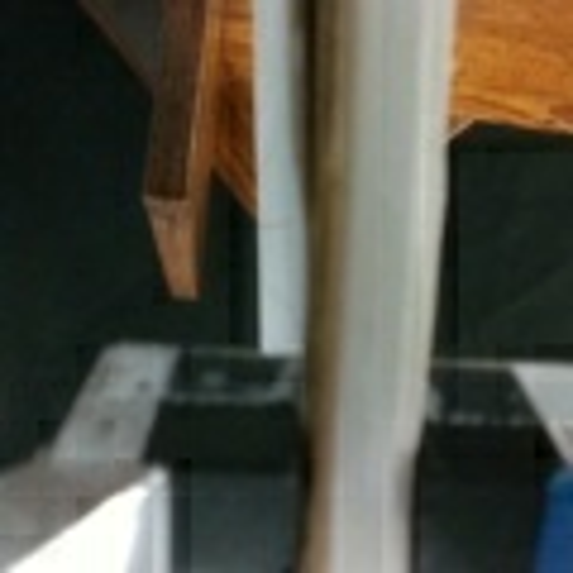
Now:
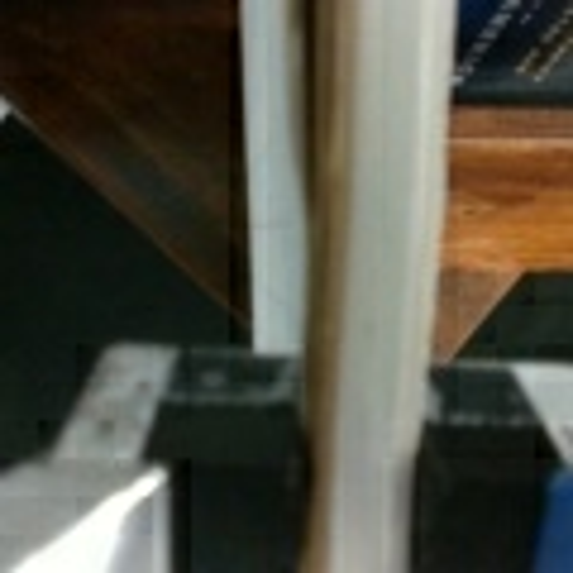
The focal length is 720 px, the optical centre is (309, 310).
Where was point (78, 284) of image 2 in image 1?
[76, 133]
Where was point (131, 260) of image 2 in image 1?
[129, 116]
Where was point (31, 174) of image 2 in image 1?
[43, 16]
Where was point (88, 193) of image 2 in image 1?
[96, 43]
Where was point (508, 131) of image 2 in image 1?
out of view
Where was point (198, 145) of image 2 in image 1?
out of view
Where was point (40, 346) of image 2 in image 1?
[32, 188]
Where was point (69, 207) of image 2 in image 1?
[76, 55]
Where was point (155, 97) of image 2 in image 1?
out of view
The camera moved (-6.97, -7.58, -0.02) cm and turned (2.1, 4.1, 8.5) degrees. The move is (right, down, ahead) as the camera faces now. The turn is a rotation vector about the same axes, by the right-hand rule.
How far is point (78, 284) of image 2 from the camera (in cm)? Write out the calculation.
In image 1: (76, 133)
Lens distortion: small
With the camera's turn undone = (76, 133) rotated by (-2.1, -4.1, -8.5) degrees = (-3, 197)
Shift in y = 197 − 284 = -87 px
Pixels from centre = 197 − 310 = -113 px
Depth = (focal length × move down − pixels from centre × move ahead) / shift = (720 × (-7.58) − (-113) × (-0.02)) / (-87) = (-5457.6 − 2.26) / (-87) = -5459.86 / (-87) = 62.8 cm
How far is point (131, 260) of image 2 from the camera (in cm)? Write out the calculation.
In image 1: (129, 116)
Lens distortion: small
With the camera's turn undone = (129, 116) rotated by (-2.1, -4.1, -8.5) degrees = (50, 173)
Shift in y = 173 − 260 = -87 px
Pixels from centre = 173 − 310 = -137 px
Depth = (focal length × move down − pixels from centre × move ahead) / shift = (720 × (-7.58) − (-137) × (-0.02)) / (-87) = (-5457.6 − 2.74) / (-87) = -5460.34 / (-87) = 62.8 cm
